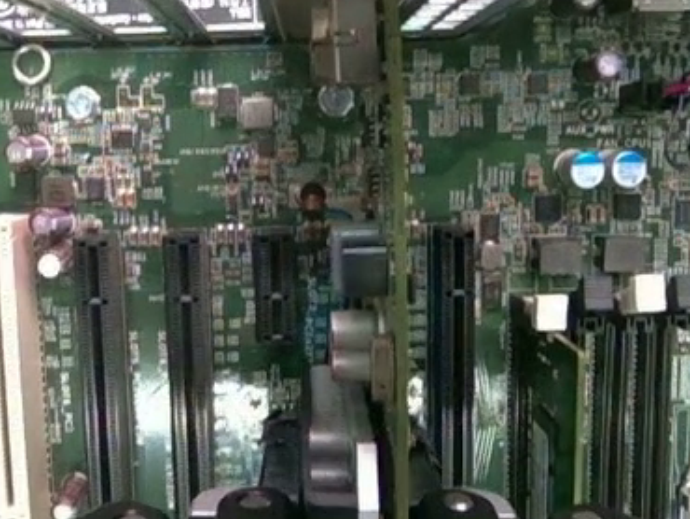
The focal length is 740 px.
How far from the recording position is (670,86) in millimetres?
154

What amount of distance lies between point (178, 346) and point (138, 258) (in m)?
0.023

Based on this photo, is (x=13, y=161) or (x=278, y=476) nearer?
(x=278, y=476)

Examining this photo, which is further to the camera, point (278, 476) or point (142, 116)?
point (142, 116)

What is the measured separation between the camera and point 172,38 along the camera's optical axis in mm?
159

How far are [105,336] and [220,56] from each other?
7.1 cm

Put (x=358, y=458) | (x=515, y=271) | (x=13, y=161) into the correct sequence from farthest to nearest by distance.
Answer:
(x=515, y=271) > (x=13, y=161) > (x=358, y=458)

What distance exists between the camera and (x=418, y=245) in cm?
17.4

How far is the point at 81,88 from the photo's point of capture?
0.533 ft

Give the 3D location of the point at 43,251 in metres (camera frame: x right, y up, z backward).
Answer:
(-0.069, 0.002, -0.165)

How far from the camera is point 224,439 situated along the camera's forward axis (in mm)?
179

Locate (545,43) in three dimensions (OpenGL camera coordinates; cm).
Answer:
(4.6, 5.0, -16.9)

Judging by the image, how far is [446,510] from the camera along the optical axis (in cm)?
10.8

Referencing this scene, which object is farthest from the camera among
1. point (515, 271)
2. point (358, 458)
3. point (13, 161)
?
point (515, 271)

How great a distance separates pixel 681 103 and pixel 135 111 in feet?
0.393

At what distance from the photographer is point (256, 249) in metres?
0.166

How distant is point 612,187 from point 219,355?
10.1 cm

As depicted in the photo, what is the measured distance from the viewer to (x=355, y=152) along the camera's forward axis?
0.171m

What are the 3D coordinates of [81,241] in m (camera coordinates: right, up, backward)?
(-0.060, 0.004, -0.163)

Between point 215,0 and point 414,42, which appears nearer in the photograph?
point 215,0

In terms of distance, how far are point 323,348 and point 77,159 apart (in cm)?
7.3

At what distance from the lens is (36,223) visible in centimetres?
15.8

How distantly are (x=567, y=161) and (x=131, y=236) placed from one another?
4.01 inches
